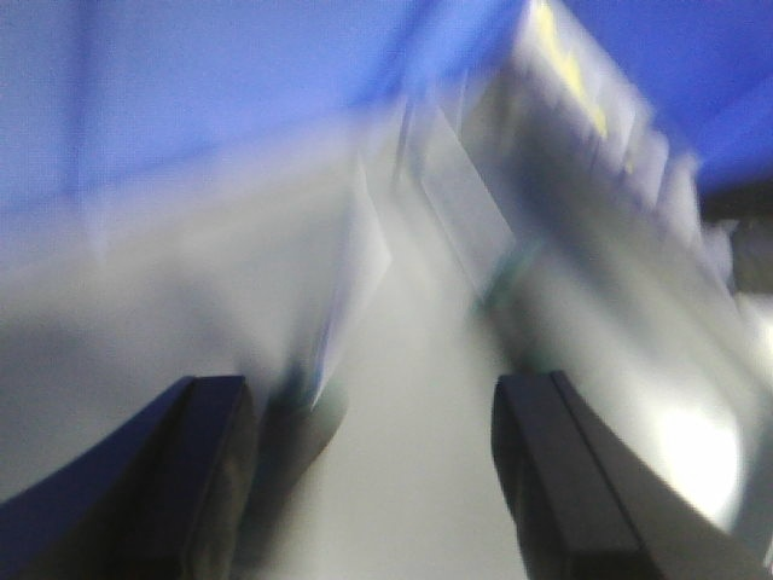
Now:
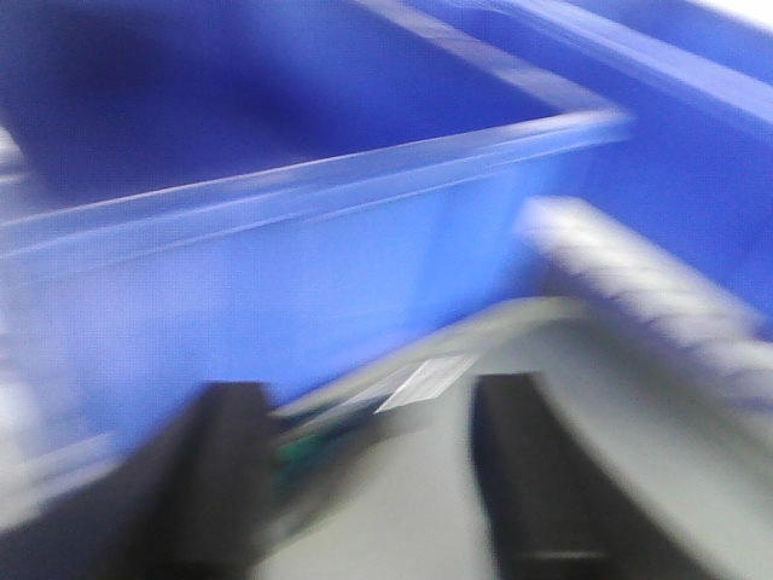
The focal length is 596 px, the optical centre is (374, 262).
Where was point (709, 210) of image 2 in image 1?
[646, 48]
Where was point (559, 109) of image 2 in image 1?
out of view
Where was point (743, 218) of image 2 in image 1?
[682, 64]
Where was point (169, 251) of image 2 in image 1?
out of view
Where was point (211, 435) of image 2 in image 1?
on the gripper
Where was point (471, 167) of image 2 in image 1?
out of view
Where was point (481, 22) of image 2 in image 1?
out of view
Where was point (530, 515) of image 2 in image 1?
on the gripper
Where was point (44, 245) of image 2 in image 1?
out of view
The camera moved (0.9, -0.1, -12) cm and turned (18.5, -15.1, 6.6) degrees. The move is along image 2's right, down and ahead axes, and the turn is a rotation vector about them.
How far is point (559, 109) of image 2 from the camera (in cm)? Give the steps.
Same point in image 1: out of view, so can't triangulate
Estimated depth ≈ 41.3 cm
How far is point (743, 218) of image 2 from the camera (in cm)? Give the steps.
Same point in image 1: (682, 64)
Lens distortion: small
Without the rotation = (682, 64) rotated by (-18.5, 15.1, -6.6) degrees = (868, 200)
Shift in x = 868 - 743 = 125 px
Pixels from centre = 868 - 374 = 494 px
Depth = (focal length * move right - pixels from centre * move ahead) / shift = (596 * 0.9 - 494 * (-12)) / 125 = (536.4 - (-5928)) / 125 = 6464.4 / 125 = 51.7 cm
